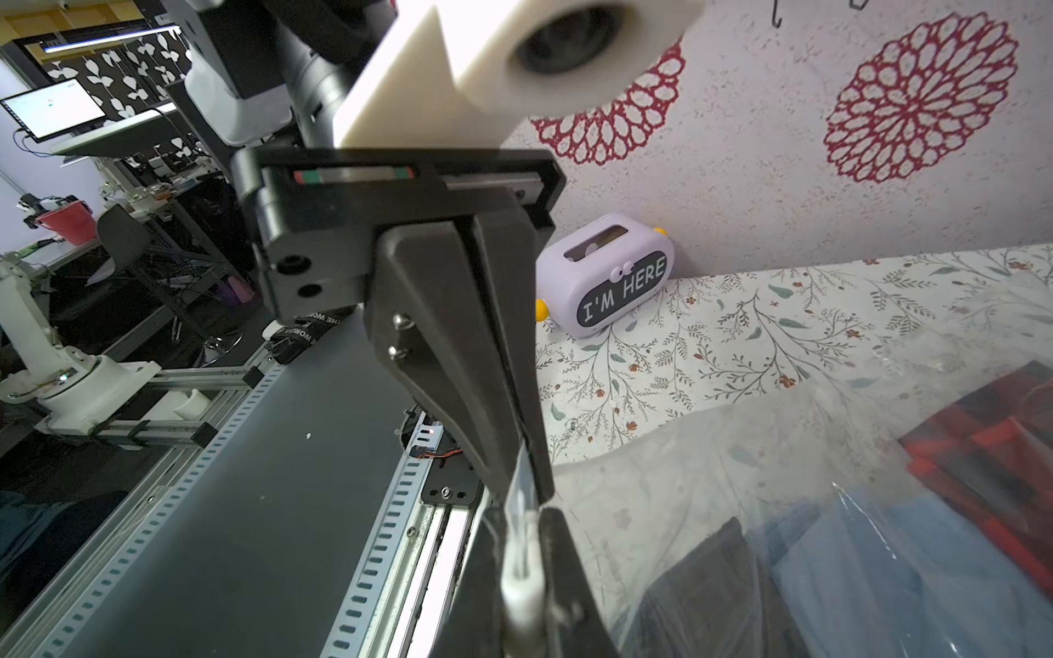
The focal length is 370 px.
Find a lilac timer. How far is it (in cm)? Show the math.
Pixel: (605, 268)
Endpoints: (577, 231), (623, 315)
Size in the image = √((623 − 577)² + (315 − 231)²) = 96 px
Actual size ≈ 13.3 cm
Depth = focal length × actual size / size in the image = 370 × 13.3 / 96 = 51.3 cm
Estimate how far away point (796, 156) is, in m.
0.500
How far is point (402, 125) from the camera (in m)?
0.096
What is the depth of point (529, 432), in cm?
10.7
